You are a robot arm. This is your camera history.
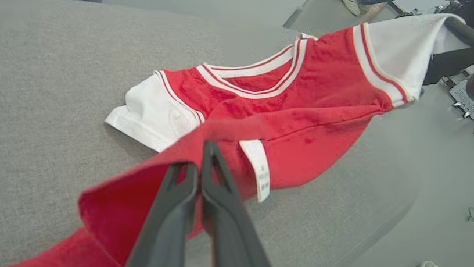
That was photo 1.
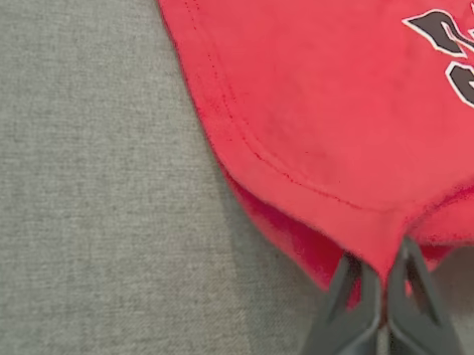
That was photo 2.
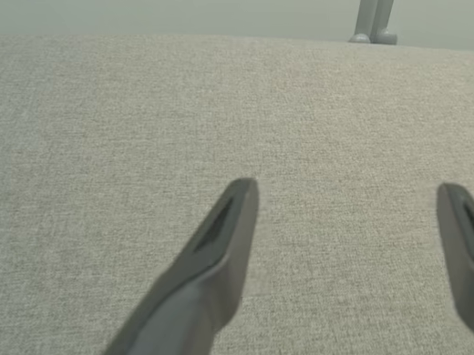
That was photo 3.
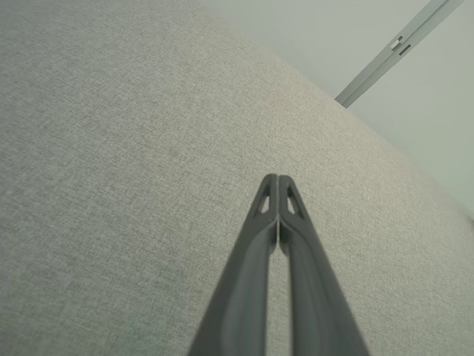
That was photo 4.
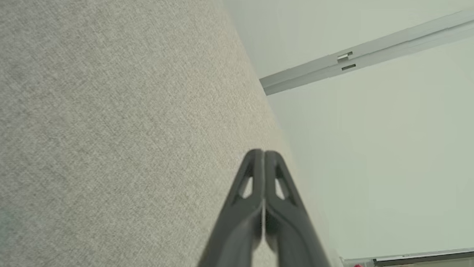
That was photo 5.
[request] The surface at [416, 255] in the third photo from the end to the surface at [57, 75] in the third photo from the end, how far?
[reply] approximately 283 mm
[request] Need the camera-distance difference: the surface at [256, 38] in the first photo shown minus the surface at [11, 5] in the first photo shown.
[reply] approximately 298 mm
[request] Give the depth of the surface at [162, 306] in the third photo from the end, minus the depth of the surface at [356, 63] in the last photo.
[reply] -642 mm
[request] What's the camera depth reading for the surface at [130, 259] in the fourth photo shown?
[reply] approximately 154 mm
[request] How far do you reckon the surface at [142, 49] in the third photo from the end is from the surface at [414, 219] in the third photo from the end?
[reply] approximately 264 mm
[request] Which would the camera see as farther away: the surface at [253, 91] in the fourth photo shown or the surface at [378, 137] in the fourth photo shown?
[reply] the surface at [378, 137] in the fourth photo shown
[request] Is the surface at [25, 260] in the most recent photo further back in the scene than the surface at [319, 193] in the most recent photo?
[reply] no
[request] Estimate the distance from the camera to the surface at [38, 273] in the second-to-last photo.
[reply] approximately 134 mm
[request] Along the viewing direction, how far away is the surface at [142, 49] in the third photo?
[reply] approximately 388 mm
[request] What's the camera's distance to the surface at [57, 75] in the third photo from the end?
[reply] approximately 353 mm
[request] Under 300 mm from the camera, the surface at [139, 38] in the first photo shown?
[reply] no
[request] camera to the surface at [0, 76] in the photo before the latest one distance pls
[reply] approximately 171 mm
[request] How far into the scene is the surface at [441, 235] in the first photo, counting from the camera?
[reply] approximately 1201 mm
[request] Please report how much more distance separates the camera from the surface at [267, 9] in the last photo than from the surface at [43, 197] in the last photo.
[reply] approximately 540 mm
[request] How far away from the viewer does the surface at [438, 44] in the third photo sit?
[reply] approximately 746 mm
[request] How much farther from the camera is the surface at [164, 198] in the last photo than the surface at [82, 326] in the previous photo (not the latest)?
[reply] 65 mm
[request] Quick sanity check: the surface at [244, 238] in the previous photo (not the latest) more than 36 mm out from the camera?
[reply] yes
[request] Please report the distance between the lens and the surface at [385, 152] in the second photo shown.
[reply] approximately 172 mm
